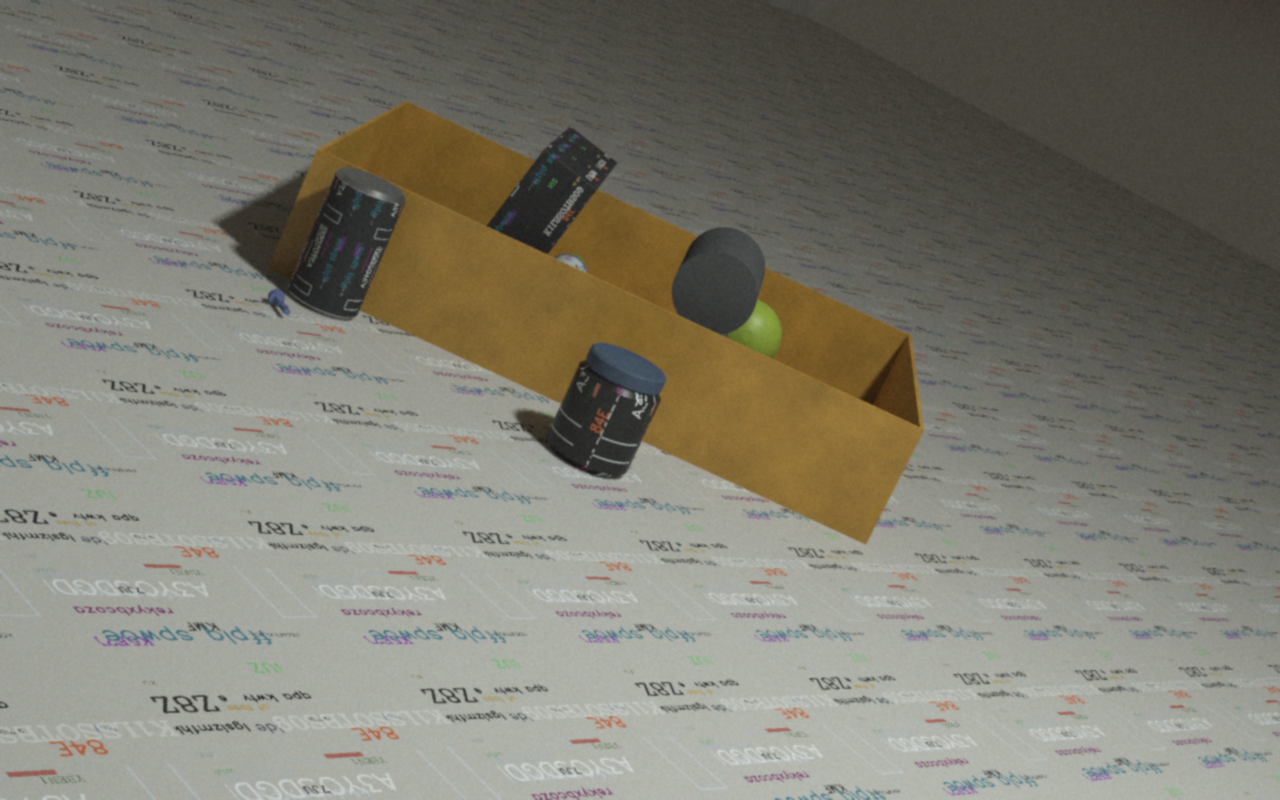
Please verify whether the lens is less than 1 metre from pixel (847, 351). nope
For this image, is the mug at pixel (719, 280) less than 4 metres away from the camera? yep
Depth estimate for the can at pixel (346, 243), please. approximately 1.86 metres
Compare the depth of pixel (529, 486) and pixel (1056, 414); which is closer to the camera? pixel (529, 486)
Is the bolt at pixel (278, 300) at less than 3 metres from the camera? yep
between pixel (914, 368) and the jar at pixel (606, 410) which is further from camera pixel (914, 368)
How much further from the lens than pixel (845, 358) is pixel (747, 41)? approximately 3.47 metres
